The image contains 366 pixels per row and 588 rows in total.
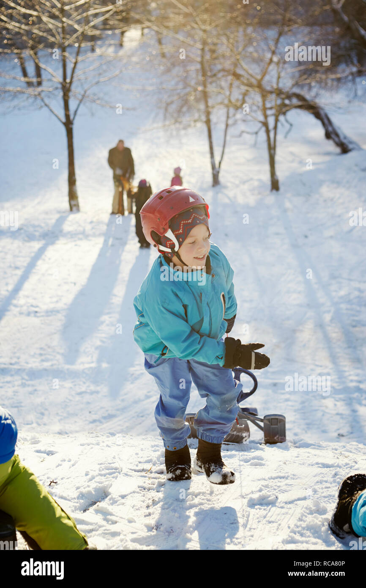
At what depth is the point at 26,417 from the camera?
497 cm

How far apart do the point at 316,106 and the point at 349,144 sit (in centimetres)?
170

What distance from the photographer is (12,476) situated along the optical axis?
6.94ft

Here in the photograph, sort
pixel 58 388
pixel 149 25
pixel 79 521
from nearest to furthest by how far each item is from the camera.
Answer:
1. pixel 79 521
2. pixel 58 388
3. pixel 149 25

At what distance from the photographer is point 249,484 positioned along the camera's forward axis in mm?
2941

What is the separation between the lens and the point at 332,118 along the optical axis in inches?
853

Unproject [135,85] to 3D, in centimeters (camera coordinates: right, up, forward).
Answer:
(-234, 1032, 2370)

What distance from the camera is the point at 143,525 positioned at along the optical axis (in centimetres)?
257

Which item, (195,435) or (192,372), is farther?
(195,435)

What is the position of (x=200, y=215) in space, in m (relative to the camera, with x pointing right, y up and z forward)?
(0.10, 0.43, 2.65)

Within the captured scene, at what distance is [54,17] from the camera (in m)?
13.9

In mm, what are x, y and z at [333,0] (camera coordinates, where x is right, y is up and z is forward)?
(6033, 11769, 19203)

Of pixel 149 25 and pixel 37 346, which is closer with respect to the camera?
pixel 37 346

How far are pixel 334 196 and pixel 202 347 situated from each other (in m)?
10.4

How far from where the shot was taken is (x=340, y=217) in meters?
10.8

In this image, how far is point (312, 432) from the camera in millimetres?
4629

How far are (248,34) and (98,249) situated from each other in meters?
9.10

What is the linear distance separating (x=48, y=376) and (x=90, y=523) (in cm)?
339

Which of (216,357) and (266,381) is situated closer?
(216,357)

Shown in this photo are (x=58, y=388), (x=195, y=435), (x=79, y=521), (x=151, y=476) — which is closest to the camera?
(x=79, y=521)

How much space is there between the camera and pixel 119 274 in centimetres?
864

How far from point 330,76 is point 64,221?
919 centimetres

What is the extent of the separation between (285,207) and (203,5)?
8.60 metres
